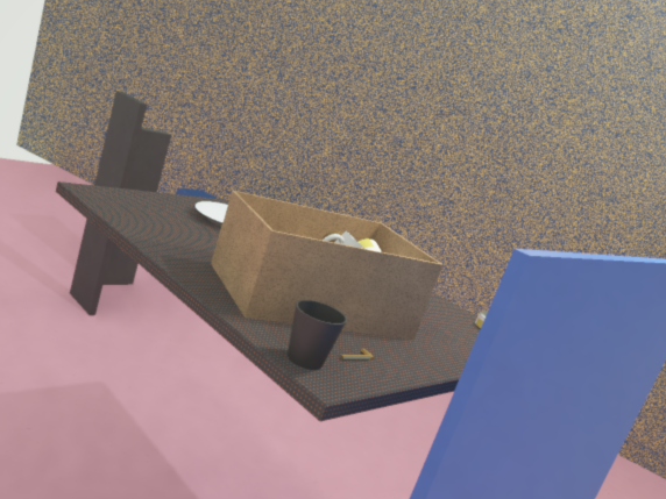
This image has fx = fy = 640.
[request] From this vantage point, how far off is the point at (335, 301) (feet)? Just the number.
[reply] 4.0
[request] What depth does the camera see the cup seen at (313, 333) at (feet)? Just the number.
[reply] 3.3
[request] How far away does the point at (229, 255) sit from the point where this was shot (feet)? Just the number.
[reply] 4.2
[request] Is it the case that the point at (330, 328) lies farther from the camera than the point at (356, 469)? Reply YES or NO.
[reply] NO
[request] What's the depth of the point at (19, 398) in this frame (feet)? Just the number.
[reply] 7.3
